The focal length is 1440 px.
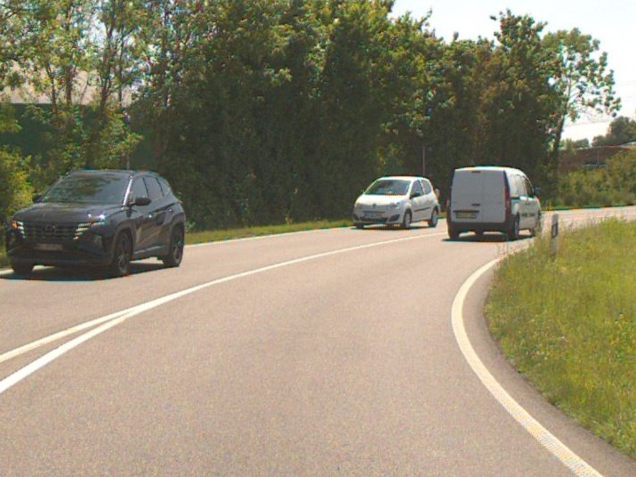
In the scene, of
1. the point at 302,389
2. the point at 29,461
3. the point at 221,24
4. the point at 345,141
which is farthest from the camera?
the point at 345,141

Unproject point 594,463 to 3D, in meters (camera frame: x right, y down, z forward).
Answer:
(1.54, 1.19, 8.20)

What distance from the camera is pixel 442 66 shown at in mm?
57515

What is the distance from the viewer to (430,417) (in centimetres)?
964

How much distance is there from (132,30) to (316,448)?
27643mm

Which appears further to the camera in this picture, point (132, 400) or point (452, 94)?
point (452, 94)

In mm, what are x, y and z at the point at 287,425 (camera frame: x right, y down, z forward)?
(-197, 1129, 9147)

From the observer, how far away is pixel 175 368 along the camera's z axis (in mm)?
11726

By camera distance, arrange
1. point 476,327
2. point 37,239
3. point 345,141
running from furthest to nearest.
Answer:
point 345,141 > point 37,239 > point 476,327

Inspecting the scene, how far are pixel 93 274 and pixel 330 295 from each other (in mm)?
4745

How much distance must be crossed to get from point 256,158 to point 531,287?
2621cm

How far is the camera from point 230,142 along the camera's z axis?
136 feet

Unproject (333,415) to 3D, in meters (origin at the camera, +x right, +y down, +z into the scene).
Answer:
(0.10, 1.12, 9.63)

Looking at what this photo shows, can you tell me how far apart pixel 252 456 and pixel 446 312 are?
9328 mm

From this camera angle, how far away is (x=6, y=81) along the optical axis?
1146 inches

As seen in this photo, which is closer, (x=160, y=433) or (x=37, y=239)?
(x=160, y=433)

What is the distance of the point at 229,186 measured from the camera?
41.1 metres

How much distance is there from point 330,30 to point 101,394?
3462 centimetres

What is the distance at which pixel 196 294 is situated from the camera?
19293 mm

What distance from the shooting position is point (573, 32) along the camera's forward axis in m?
67.4

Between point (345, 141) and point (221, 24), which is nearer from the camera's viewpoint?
point (221, 24)

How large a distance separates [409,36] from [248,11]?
890cm

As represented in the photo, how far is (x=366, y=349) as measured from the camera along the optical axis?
13328 millimetres
